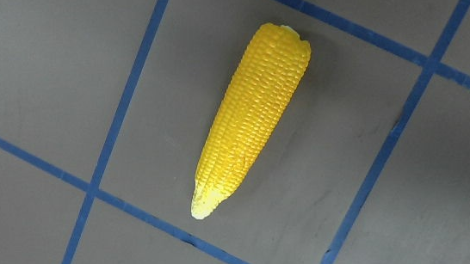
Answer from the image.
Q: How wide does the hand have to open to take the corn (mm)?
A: Around 47mm
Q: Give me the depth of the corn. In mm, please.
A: Around 313mm
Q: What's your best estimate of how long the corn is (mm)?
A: Around 182mm
